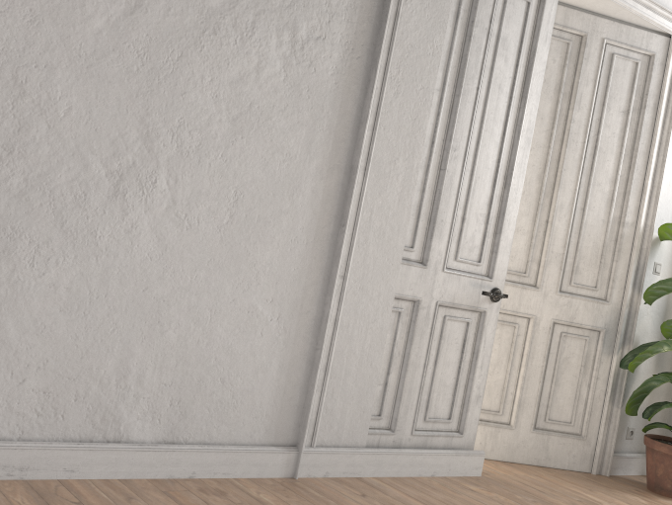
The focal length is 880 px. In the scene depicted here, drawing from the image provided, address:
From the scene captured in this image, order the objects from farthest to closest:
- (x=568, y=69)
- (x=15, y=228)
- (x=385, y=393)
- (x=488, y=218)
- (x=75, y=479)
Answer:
1. (x=568, y=69)
2. (x=488, y=218)
3. (x=385, y=393)
4. (x=75, y=479)
5. (x=15, y=228)

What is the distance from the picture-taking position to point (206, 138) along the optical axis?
12.0 feet

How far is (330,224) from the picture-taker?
405cm

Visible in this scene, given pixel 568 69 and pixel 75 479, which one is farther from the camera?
pixel 568 69

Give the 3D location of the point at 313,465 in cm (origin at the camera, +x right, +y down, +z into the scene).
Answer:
(-10, 99, 412)

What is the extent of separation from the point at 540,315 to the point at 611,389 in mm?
677

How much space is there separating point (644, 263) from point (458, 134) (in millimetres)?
1773

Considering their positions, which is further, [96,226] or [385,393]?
[385,393]

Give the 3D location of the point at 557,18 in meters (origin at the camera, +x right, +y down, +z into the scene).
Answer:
(1.35, -1.43, 5.25)

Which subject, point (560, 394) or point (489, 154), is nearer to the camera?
point (489, 154)

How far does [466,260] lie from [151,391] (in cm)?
182

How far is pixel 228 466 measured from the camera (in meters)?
3.85

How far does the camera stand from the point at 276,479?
3.97 m

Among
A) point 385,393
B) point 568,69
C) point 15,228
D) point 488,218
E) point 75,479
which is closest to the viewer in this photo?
point 15,228

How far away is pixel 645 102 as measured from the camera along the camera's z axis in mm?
5402

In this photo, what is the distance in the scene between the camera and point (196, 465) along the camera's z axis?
376 centimetres

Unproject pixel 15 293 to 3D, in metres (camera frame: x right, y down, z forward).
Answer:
(-1.17, 0.15, 3.28)

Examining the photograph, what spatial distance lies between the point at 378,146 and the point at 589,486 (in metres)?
2.41

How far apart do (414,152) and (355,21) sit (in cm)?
71

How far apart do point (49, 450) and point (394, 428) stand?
1.73 m

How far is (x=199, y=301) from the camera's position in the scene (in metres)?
3.71

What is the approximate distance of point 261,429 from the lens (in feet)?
13.0

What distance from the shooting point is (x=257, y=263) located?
385 cm
